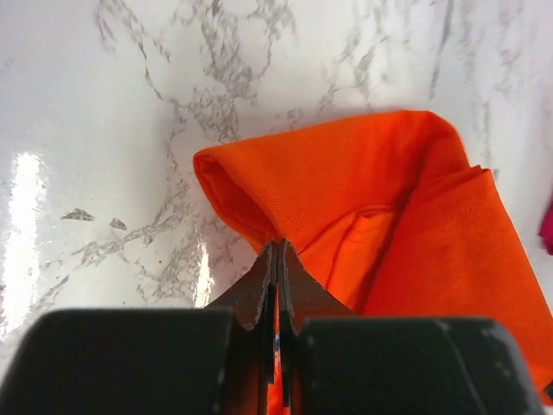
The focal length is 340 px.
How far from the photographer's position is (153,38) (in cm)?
18.1

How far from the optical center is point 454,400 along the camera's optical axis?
2.9 cm

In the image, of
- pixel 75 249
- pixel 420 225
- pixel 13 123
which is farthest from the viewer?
pixel 420 225

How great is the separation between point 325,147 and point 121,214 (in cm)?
12.7

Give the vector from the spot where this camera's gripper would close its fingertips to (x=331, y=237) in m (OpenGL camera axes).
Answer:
(0.037, -0.001, -0.091)

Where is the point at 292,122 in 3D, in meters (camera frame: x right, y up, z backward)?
(0.007, 0.058, -0.227)

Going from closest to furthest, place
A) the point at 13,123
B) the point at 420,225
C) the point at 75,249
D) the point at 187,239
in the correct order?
the point at 13,123 → the point at 75,249 → the point at 187,239 → the point at 420,225

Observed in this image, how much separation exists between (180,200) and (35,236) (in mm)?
76

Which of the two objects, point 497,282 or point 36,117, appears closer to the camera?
point 36,117

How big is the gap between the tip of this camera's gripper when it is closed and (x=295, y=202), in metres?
0.048

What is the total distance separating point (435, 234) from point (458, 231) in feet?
0.048

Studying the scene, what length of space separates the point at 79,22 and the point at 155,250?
125 millimetres

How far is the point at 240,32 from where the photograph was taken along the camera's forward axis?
201 mm

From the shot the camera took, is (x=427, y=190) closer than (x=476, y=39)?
Yes

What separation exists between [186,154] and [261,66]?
72mm

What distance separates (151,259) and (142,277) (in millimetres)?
12

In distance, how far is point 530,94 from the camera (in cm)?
33.6

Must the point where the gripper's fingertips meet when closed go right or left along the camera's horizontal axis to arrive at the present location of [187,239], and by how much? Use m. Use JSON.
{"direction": "left", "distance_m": 0.057}

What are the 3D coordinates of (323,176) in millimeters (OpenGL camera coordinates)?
(26, 20, -210)

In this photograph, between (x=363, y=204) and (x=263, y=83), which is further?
(x=363, y=204)

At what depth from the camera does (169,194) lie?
7.87 inches

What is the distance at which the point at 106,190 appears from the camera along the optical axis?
185 mm

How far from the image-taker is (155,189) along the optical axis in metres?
0.196

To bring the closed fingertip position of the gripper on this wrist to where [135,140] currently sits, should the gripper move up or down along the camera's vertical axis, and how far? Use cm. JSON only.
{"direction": "up", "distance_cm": 5.7}

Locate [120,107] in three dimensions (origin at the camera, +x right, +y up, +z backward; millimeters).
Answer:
(-86, 54, -181)

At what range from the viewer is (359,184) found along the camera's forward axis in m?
0.239

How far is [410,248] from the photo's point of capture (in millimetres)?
250
